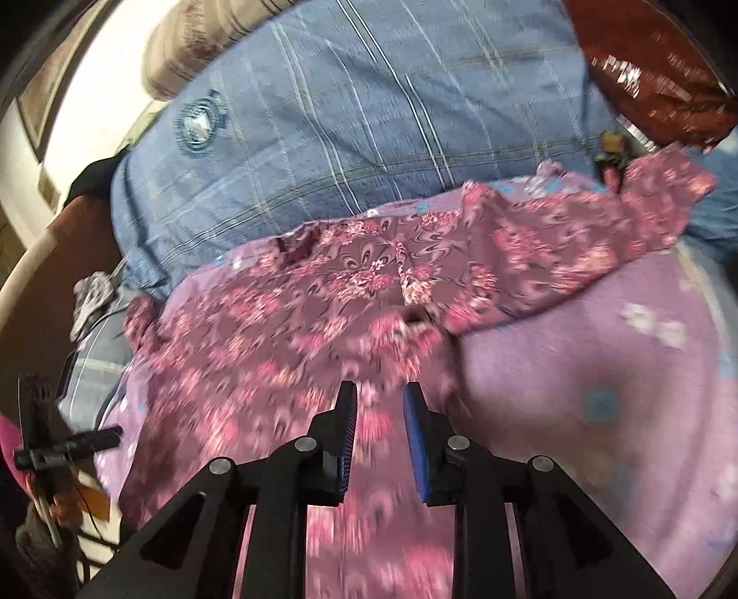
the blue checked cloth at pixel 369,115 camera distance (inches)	12.5
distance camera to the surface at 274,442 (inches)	7.4
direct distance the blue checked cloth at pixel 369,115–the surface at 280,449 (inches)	15.6
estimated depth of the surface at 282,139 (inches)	14.5
